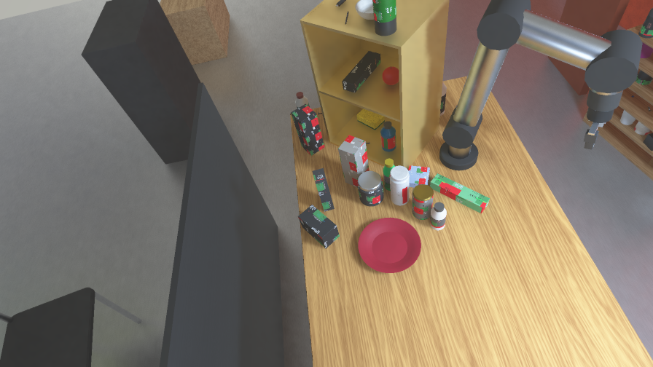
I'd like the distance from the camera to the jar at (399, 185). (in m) 1.27 m.
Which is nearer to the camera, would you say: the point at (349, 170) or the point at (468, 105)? The point at (468, 105).
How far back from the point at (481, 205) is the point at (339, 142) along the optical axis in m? 0.32 m.
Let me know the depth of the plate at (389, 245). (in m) 1.28 m.
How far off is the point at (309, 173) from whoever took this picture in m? 1.53 m.
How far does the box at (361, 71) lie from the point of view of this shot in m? 1.35 m.
